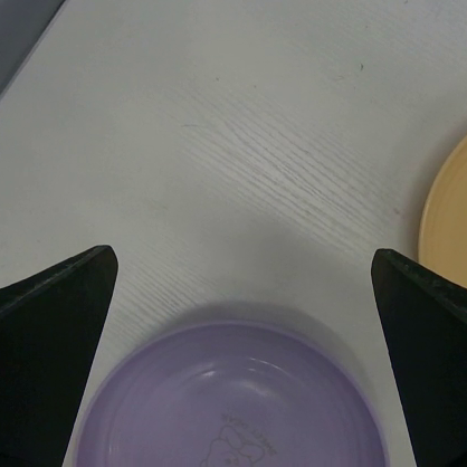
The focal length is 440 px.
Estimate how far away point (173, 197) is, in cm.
29.6
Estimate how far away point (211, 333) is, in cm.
27.7
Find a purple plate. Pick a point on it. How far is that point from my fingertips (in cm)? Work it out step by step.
Where the fingertips would meet: at (244, 255), depth: about 14.9 cm
Purple plate: at (224, 393), depth: about 28.7 cm
Forward = object depth - fingertip depth = 28.7 - 14.9 = 13.8 cm
Right of the fingertips: about -1.9 cm
Down from the fingertips: about 10.7 cm
Straight-line distance = sqrt(forward^2 + right^2 + down^2) = sqrt(13.8^2 + (-1.9)^2 + 10.7^2) = 17.6 cm
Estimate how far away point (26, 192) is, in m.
0.300
